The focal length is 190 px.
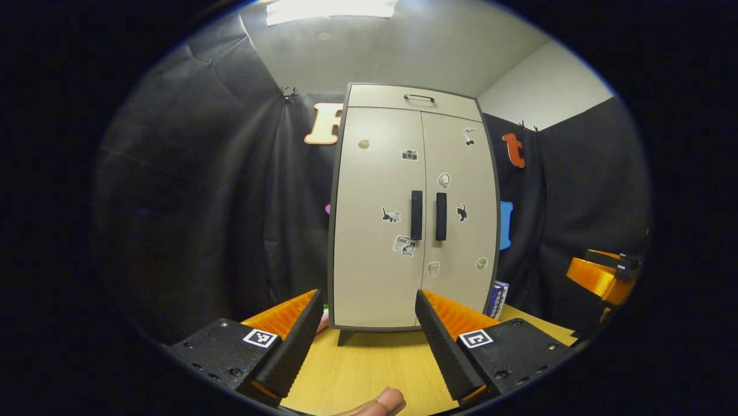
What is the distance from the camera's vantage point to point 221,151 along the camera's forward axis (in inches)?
18.81

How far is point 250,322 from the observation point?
7.4cm

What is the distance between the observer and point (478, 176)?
1.710ft

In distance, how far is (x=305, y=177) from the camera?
863 millimetres

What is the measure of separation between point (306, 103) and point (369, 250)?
3.292ft

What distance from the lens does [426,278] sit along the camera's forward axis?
483 millimetres

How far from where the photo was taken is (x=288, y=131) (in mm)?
869

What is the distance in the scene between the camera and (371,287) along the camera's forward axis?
47.9 cm

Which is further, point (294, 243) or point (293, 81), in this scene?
point (293, 81)

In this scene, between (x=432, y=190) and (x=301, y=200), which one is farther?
(x=301, y=200)

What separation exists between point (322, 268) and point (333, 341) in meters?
0.41

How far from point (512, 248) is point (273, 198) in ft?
4.45

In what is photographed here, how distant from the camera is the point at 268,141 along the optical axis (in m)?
0.79

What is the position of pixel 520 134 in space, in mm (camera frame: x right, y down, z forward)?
(1091, -607, 920)

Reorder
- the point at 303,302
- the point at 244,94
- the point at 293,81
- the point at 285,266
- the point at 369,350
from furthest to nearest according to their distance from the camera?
1. the point at 293,81
2. the point at 285,266
3. the point at 244,94
4. the point at 369,350
5. the point at 303,302

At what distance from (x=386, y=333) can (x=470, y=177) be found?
0.71m

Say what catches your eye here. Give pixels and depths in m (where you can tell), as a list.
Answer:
- tall beige two-door shoe cabinet [413, 213]: 0.491 m
- pale wooden desk [371, 359]

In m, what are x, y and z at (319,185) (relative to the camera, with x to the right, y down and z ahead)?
(-0.237, -0.120, 0.870)
